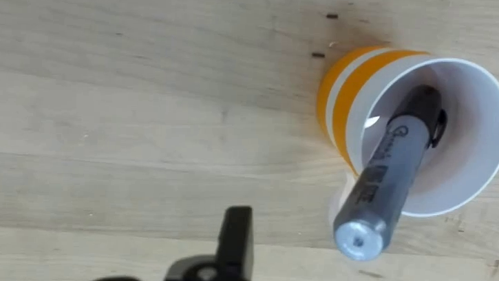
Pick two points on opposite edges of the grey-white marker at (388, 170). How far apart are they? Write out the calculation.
True size: about 1.9 cm
Endpoints: (369, 162), (413, 182)
Size in the image = sqrt((413 - 369)^2 + (182 - 162)^2) = 48 px
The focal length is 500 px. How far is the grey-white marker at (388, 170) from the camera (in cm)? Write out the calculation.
Depth = focal length * true size / size in the image = 500 * 1.9 / 48 = 19.8 cm
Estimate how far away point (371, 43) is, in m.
0.284
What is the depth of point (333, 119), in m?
0.252
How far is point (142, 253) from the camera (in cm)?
29.4
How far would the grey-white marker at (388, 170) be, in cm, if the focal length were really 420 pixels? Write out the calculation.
Depth = focal length * true size / size in the image = 420 * 1.9 / 48 = 16.6 cm
